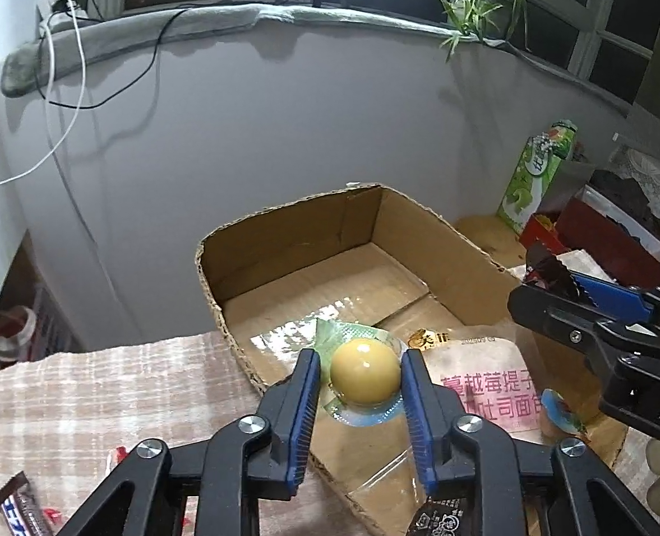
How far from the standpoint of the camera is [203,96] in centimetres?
44.3

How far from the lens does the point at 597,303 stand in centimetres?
13.6

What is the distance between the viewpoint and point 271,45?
42.1 centimetres

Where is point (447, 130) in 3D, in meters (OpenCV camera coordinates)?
(0.226, -0.274, 0.614)

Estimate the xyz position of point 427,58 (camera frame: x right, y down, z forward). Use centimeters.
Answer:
(15.8, -36.2, 49.7)

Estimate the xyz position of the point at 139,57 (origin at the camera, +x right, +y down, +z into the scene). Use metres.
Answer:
(-0.276, -0.293, 0.366)

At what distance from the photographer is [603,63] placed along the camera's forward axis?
1215 mm

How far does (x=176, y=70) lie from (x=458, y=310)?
0.475 metres

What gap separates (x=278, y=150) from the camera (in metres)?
0.544

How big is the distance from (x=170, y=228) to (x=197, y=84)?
0.256 m

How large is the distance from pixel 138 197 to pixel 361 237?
423mm

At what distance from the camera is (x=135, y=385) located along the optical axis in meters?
0.186

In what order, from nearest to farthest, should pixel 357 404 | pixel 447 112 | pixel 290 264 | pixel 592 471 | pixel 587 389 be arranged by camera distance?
pixel 592 471
pixel 357 404
pixel 587 389
pixel 290 264
pixel 447 112

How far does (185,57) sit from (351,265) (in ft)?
1.277

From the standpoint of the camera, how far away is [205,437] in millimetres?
171

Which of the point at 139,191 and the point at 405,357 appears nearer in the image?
the point at 405,357

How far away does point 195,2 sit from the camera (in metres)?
0.836

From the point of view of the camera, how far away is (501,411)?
0.510 ft

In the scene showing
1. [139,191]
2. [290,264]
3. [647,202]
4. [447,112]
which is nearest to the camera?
[290,264]

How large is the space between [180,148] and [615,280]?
904 mm

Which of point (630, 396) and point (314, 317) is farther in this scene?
point (314, 317)

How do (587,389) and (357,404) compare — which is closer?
(357,404)

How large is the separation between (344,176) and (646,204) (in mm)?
935
